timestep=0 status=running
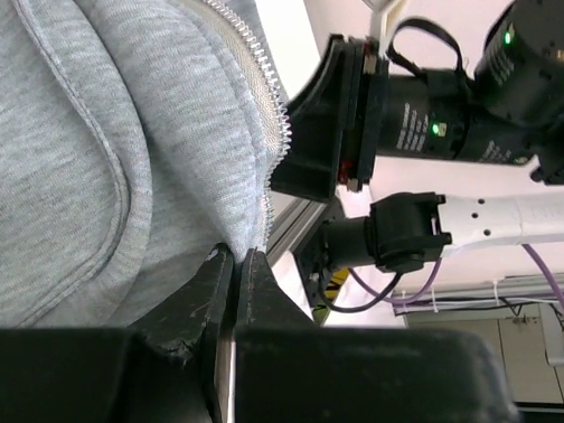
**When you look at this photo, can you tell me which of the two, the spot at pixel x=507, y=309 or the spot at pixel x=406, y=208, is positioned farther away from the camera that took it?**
The spot at pixel x=507, y=309 is the farther one.

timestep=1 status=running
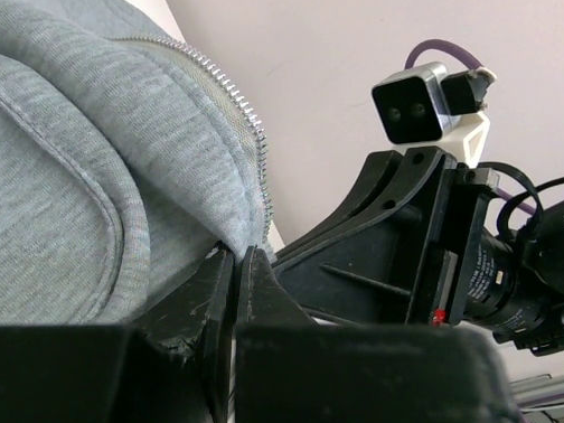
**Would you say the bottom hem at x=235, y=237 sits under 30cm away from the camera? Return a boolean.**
True

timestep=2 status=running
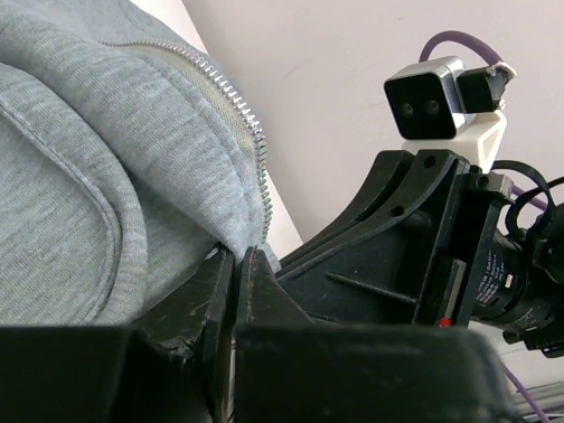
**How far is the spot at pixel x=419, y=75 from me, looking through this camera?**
Close to 25.1cm.

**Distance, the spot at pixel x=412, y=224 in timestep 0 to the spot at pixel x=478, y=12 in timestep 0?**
About 39.4cm.

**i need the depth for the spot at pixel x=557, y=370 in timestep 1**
Maybe 68.8cm.

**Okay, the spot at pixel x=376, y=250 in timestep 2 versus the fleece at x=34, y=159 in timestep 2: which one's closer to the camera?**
The fleece at x=34, y=159 in timestep 2 is closer.

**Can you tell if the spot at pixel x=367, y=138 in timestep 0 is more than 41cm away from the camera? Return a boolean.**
False

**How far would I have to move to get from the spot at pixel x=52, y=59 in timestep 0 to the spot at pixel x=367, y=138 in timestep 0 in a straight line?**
Roughly 19.3cm.

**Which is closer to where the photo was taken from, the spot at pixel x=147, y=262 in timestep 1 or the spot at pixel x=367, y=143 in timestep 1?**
The spot at pixel x=147, y=262 in timestep 1, by the look of it.

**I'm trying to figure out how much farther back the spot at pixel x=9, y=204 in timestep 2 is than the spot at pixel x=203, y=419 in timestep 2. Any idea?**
7.9cm behind.

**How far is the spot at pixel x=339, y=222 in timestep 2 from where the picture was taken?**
About 21.4cm from the camera.

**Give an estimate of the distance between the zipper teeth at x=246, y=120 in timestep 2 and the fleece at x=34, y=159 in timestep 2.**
Close to 7.6cm.

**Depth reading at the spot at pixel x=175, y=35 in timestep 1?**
Estimated at 74.9cm.

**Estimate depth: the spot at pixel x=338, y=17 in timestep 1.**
About 74.7cm from the camera.

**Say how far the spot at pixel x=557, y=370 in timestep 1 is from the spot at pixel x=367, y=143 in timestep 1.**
I get 45.7cm.

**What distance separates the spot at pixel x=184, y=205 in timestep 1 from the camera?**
It's 13.8cm away.

